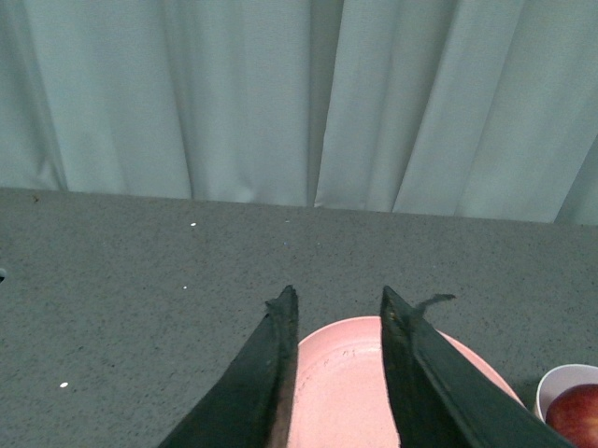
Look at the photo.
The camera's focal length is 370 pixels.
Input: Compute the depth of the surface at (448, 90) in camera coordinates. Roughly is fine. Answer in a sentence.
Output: Seen from the camera, the surface at (448, 90) lies at a depth of 18 inches.
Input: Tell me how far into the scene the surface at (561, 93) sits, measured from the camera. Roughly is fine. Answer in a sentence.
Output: Seen from the camera, the surface at (561, 93) lies at a depth of 19 inches.
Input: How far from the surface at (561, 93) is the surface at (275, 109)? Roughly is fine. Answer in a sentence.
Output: The actual distance between the surface at (275, 109) and the surface at (561, 93) is close to 15 inches.
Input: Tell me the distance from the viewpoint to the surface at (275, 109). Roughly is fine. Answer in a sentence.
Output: As far as I can tell, the surface at (275, 109) is 20 inches from the camera.
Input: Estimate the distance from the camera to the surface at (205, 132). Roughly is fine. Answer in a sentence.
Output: Measured from the camera, the surface at (205, 132) is 22 inches away.
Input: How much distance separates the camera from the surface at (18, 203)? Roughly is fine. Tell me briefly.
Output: The surface at (18, 203) sits 23 inches from the camera.
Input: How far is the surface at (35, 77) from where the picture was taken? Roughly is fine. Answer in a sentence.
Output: Looking through the camera, the surface at (35, 77) is about 20 inches away.
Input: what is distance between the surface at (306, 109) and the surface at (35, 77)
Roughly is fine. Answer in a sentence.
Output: distance from the surface at (306, 109) to the surface at (35, 77) is roughly 15 inches
